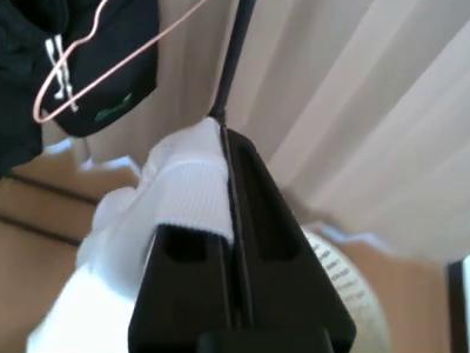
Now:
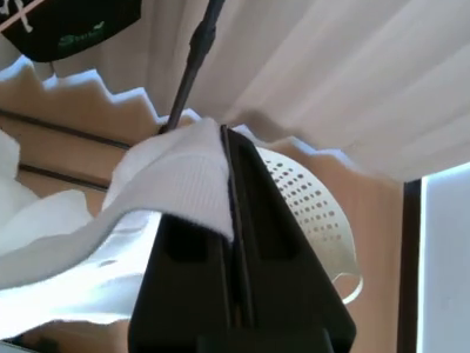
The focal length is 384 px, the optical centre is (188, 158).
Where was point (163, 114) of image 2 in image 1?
hidden
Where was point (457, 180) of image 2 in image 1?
out of view
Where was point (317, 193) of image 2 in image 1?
[347, 271]
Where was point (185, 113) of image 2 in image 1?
hidden
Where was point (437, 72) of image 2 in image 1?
[452, 150]
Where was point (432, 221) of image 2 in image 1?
out of view
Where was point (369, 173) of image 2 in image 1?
[406, 255]
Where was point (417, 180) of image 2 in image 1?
[459, 261]
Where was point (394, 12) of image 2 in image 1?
[396, 96]
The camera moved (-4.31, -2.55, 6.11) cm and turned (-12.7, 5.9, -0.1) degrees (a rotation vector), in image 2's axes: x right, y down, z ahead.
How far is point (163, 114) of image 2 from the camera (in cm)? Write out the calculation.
Same point in image 1: hidden, so can't triangulate
Depth: about 140.5 cm
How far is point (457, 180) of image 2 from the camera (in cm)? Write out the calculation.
Same point in image 1: out of view, so can't triangulate
Depth: about 128.5 cm
